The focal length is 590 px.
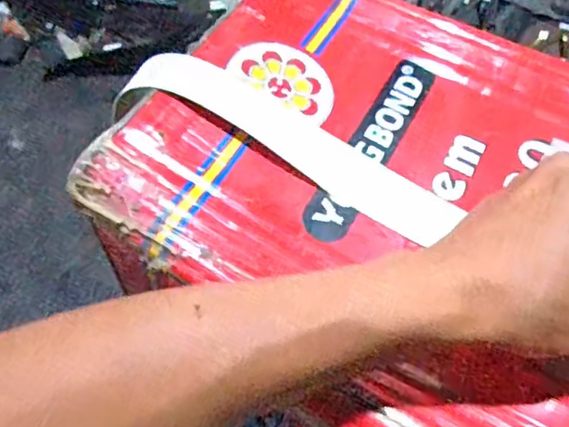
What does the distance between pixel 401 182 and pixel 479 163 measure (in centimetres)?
4.8

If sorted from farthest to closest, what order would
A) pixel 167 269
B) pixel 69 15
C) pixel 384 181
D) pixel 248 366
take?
pixel 69 15 → pixel 384 181 → pixel 167 269 → pixel 248 366

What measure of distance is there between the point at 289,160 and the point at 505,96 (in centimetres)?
14.3

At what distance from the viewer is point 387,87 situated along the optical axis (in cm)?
36.3

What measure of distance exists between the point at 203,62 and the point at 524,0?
984 millimetres

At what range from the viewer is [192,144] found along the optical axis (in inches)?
12.66

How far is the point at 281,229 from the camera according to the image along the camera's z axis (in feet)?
1.032

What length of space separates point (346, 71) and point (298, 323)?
19.5cm

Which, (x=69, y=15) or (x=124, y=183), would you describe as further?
(x=69, y=15)

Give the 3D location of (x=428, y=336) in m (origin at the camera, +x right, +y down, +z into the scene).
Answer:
(0.056, 0.047, 0.231)

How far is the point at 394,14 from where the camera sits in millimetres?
389

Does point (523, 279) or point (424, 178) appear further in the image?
point (424, 178)

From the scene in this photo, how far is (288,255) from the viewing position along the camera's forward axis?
1.015ft

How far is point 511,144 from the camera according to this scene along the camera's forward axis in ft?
1.132

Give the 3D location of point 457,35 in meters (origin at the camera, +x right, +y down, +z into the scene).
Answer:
(0.115, -0.119, 0.382)

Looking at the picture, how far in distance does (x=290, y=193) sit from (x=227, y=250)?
0.049 m

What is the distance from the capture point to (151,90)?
0.331 metres

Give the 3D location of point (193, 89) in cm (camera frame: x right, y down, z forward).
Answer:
(-5.3, -7.2, 33.6)

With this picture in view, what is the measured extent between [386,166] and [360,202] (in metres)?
0.029

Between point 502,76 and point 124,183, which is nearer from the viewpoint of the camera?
point 124,183

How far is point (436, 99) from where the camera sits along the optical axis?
0.359 m

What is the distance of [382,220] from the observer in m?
0.325

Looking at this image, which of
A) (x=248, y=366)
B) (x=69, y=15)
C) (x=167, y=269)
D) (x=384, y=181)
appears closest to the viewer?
(x=248, y=366)
